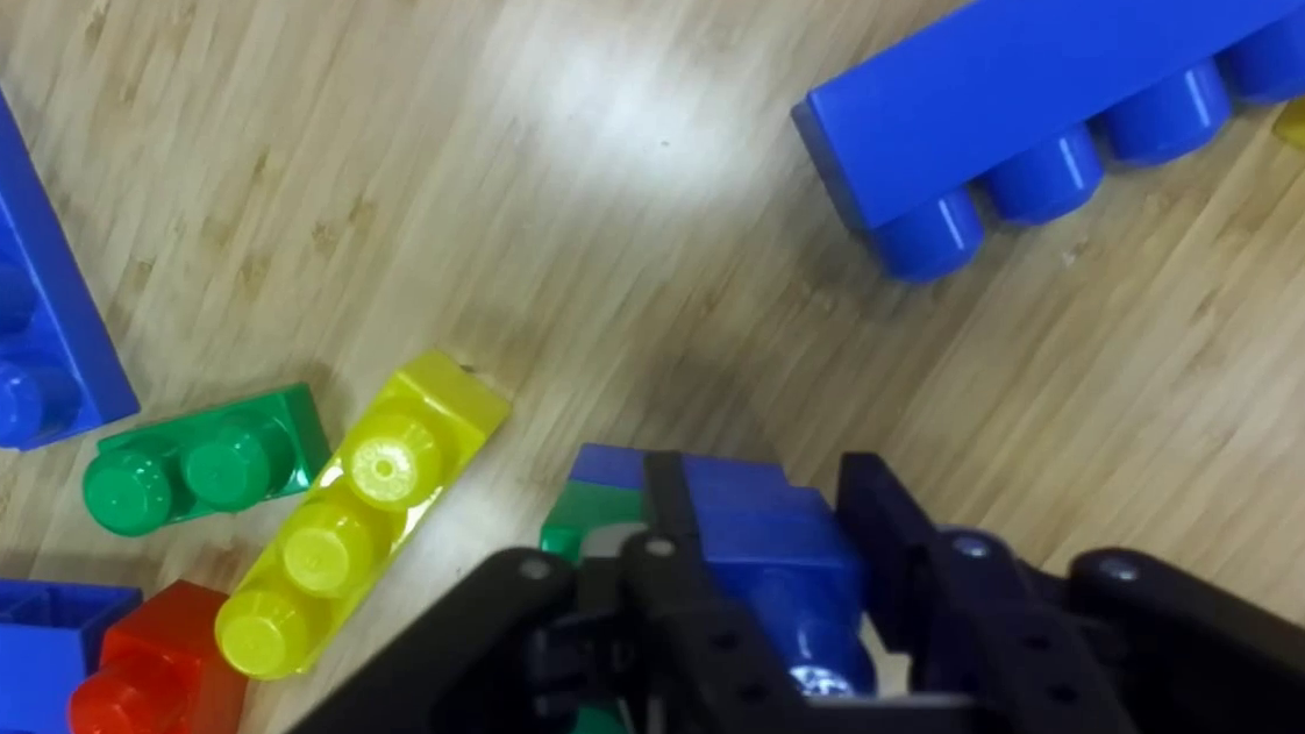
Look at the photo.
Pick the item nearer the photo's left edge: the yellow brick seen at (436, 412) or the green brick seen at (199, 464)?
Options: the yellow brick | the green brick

the green brick

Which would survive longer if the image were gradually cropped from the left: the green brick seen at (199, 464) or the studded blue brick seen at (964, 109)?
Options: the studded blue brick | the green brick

the studded blue brick

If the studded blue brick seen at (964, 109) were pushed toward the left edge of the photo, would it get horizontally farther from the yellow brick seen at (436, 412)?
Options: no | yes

no

